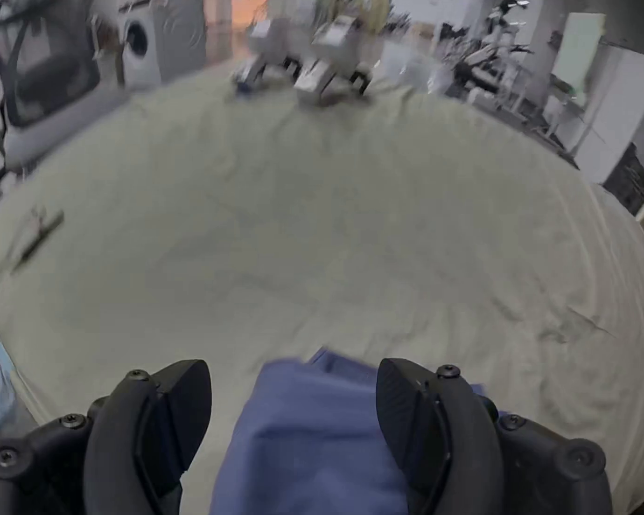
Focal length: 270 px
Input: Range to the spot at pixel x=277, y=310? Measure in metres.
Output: 0.233 metres
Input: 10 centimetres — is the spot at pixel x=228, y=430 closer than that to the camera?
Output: no
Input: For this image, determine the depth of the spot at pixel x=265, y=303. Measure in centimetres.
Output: 23.5 centimetres
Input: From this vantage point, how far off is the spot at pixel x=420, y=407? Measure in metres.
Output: 0.075 metres
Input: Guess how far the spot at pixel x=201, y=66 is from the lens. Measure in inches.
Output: 72.4 inches
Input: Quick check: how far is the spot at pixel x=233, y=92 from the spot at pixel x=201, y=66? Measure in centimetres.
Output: 209.2 centimetres
